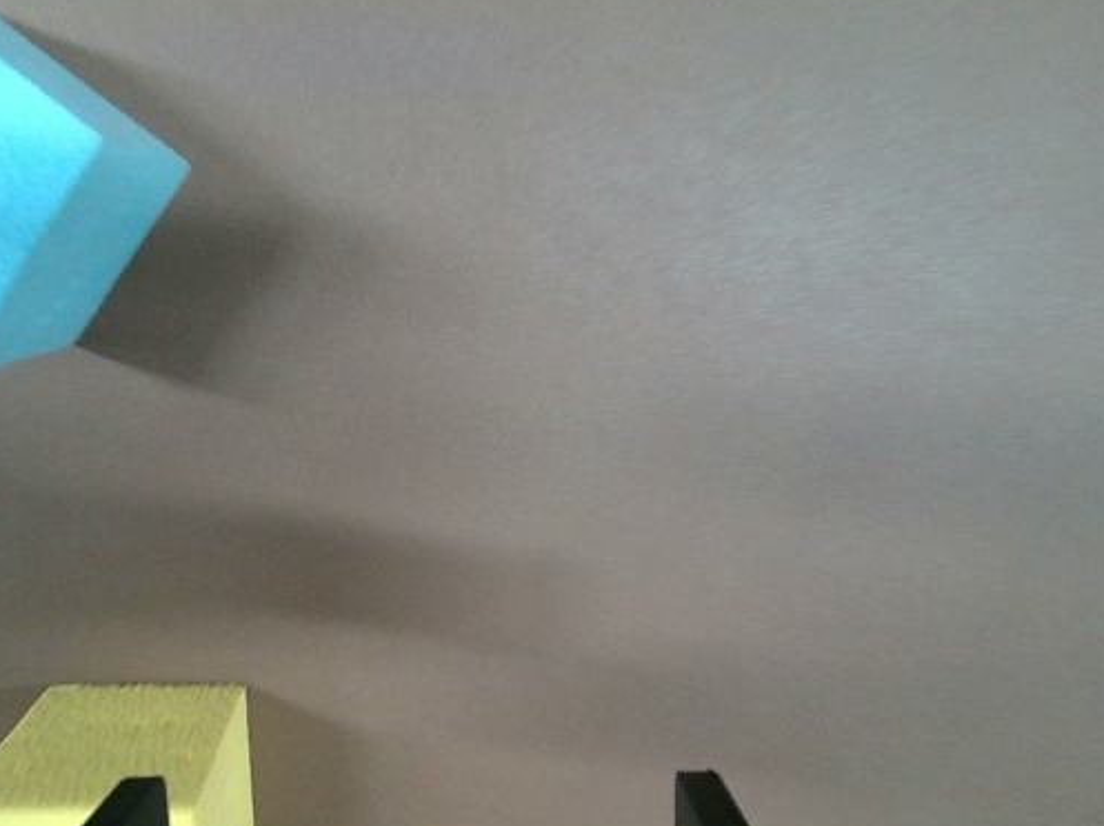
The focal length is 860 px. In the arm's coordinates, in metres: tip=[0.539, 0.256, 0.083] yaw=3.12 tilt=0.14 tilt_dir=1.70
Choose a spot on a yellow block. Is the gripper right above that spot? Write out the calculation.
Yellow block: at (87, 736)
Going straight down, the gripper lands at: (433, 604)
Offset right in the picture ~ -0.092 m
Offset up in the picture ~ -0.025 m
Picture right, in the arm's axes = (cos(yaw), sin(yaw)) = (cos(3.12), sin(3.12)) = (-1.000, 0.022)
Picture up, in the arm's axes = (-sin(yaw), cos(yaw)) = (-0.022, -1.000)
Move = offset right * picture right + offset up * picture up = -0.092 * (-1.000, 0.022) + (-0.025) * (-0.022, -1.000) = (0.093, 0.023) m
Target = tip + move = (0.539, 0.256) + (0.093, 0.023) = (0.632, 0.279) m
Length of the move = sqrt(0.093**2 + 0.023**2) = 0.096 m
Lined up (within 0.02 m)? 0.096 >= 0.02, so no
